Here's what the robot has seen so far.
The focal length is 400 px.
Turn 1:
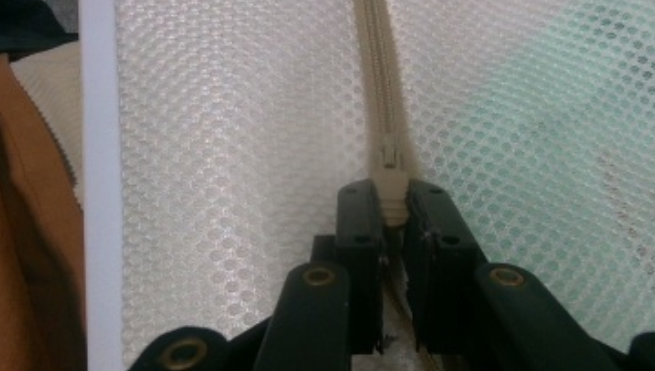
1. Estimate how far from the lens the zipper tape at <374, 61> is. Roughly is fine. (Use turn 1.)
5 inches
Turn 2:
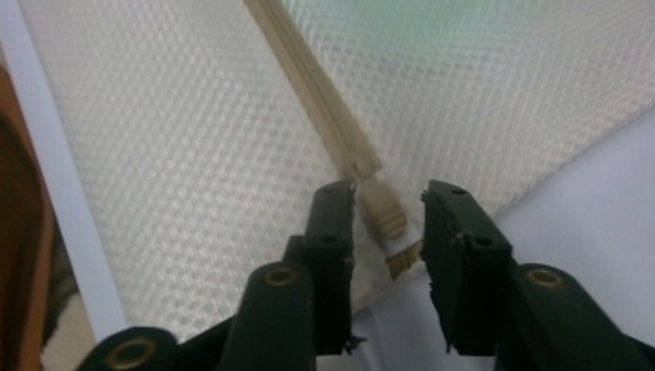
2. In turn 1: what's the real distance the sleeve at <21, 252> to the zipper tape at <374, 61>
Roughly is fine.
7 inches
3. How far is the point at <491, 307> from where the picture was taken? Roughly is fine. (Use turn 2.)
3 inches
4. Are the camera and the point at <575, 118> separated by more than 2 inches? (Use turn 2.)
Yep
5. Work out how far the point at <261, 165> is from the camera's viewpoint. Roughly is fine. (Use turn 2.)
5 inches
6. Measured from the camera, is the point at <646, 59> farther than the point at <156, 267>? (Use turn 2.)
Yep
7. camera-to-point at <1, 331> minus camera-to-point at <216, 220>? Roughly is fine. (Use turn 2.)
3 inches
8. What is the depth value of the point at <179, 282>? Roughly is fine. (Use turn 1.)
5 inches
